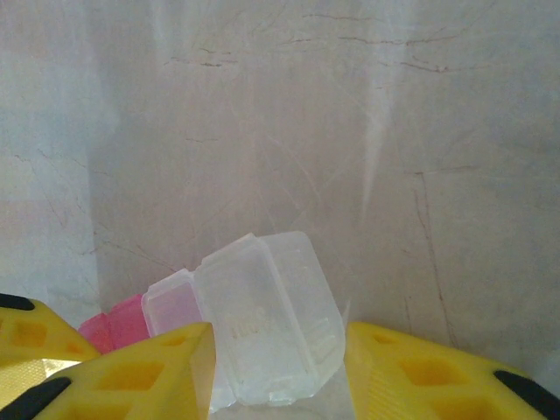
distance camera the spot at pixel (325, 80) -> Its depth is about 3.7 in.
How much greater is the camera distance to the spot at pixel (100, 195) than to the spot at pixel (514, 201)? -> It's 4.0 in deeper.
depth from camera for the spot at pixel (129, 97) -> Somewhere near 5.9 in.
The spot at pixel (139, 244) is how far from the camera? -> 6.0 in or so.
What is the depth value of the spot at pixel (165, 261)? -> Maybe 5.6 in.
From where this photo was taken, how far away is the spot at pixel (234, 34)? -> About 4.5 in from the camera.
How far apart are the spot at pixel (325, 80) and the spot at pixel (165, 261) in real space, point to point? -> About 3.7 in.
